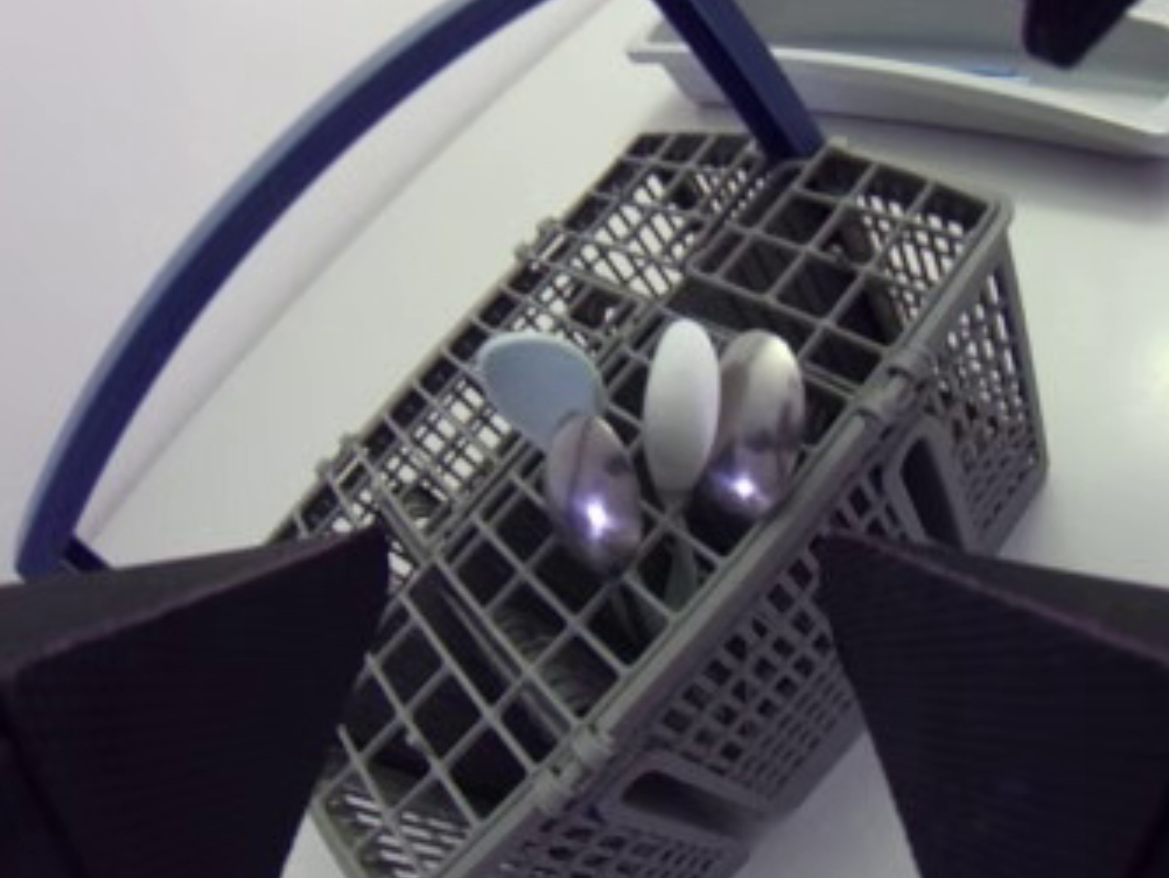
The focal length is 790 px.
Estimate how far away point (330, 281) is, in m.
0.678
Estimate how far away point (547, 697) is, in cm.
15.1
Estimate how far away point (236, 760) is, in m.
0.065
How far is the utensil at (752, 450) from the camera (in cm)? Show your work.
Real size ≈ 3.7 cm
Edge pixels: (741, 519), (773, 333)
Size in the image = √((773 − 741)² + (519 − 333)²) = 189 px
Distance = focal length × real size / size in the image = 790 × 3.7 / 189 = 15.5 cm
